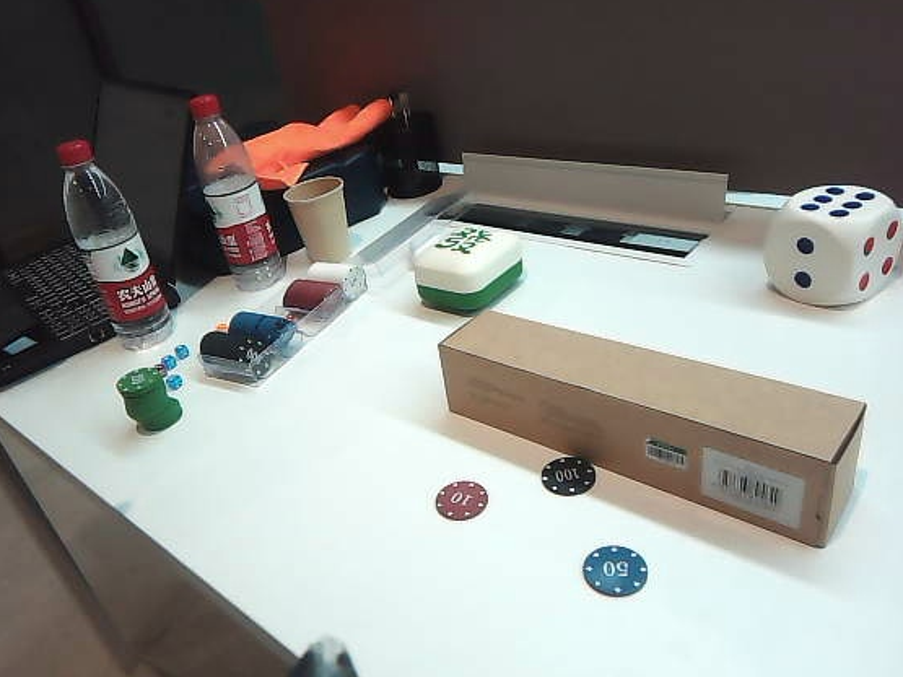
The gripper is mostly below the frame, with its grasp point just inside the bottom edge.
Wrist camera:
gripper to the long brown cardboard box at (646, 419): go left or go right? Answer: Right.
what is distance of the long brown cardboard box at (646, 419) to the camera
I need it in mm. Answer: 488 mm.
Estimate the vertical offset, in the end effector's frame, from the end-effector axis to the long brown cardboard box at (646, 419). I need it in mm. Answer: 203 mm down.
